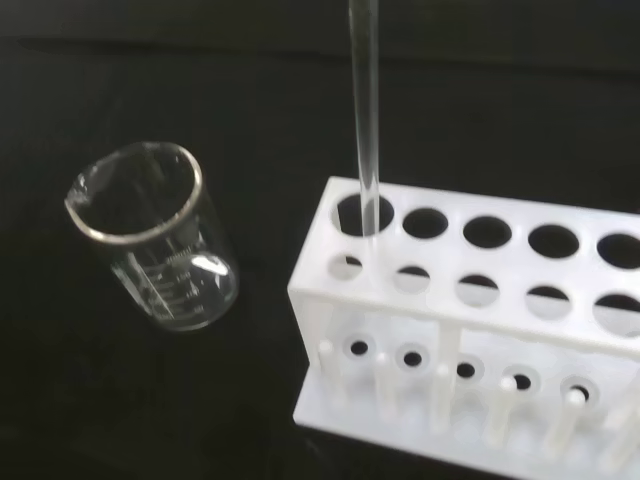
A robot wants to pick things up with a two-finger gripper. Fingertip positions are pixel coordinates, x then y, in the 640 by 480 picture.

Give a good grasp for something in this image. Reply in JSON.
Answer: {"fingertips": [[76, 263], [227, 186]]}

